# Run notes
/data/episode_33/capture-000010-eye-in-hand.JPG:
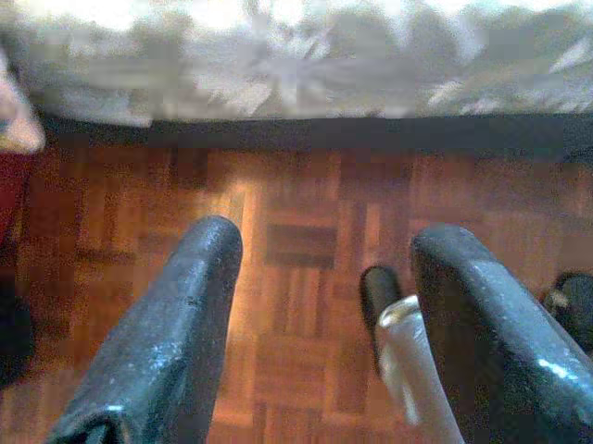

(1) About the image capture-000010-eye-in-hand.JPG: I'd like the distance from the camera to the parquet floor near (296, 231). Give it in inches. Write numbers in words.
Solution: Twenty-eight inches.
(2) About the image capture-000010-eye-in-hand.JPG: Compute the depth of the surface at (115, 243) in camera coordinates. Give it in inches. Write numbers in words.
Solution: Thirty inches.
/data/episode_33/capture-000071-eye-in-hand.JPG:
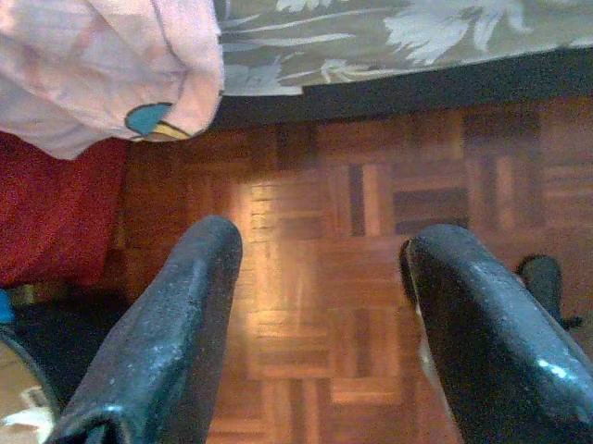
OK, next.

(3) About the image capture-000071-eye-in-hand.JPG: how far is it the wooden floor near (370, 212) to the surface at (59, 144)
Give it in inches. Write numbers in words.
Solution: Nineteen inches.
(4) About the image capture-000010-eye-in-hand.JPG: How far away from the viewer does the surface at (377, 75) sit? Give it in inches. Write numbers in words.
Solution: Fifteen inches.
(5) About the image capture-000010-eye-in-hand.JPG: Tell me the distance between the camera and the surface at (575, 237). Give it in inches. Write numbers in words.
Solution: Twenty-six inches.
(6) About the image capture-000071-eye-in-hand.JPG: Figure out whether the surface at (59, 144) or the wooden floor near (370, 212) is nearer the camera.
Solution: The surface at (59, 144).
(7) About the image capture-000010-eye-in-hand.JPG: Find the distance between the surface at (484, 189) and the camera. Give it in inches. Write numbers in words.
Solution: Twenty-seven inches.
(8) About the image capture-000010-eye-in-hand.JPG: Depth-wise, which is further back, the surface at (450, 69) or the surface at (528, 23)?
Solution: The surface at (450, 69).
